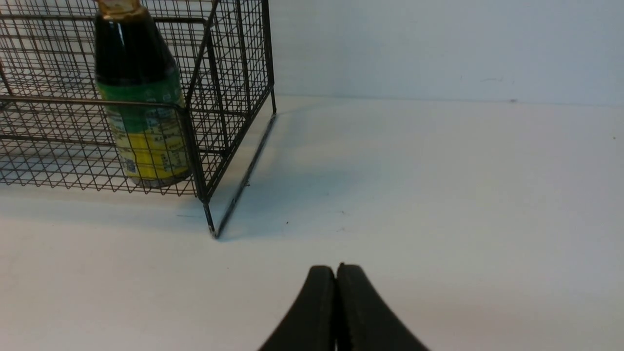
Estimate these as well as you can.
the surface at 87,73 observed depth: 628 millimetres.
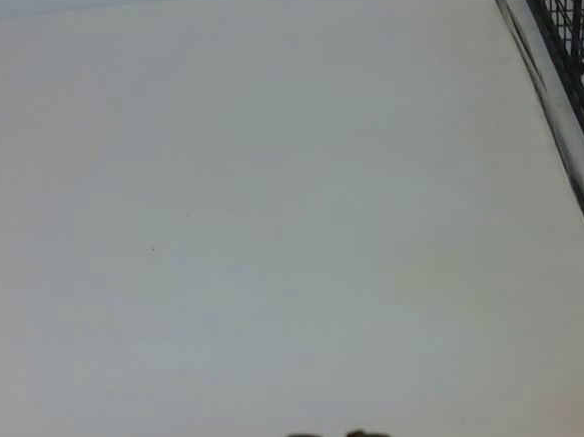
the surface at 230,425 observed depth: 296 millimetres.
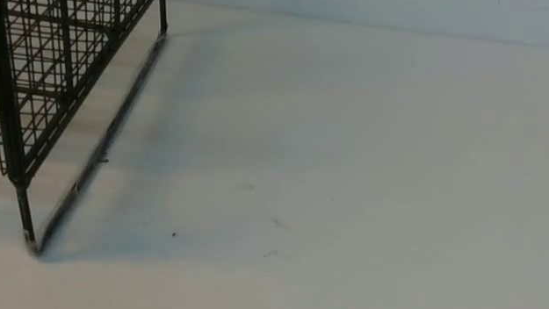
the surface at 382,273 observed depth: 364 millimetres.
